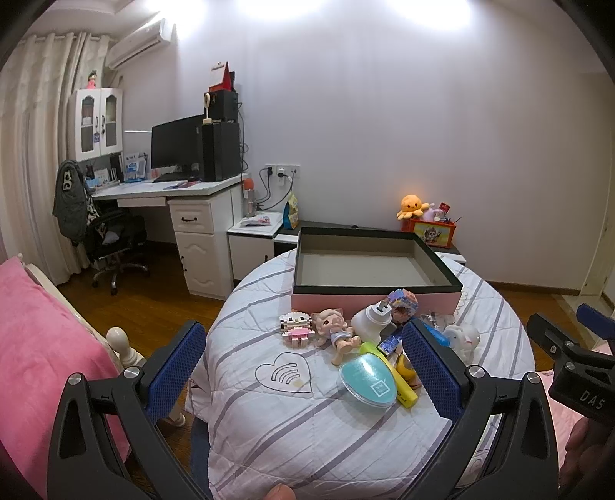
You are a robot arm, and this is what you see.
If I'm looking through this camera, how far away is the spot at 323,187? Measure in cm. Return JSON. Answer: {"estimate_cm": 154.8}
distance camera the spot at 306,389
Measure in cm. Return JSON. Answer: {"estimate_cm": 23.5}
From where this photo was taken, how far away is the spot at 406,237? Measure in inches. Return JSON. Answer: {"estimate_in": 21.1}
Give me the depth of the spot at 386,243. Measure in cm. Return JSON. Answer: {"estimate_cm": 54.2}
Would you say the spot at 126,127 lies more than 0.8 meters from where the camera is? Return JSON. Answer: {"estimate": true}
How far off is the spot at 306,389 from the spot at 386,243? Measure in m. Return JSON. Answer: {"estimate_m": 0.405}
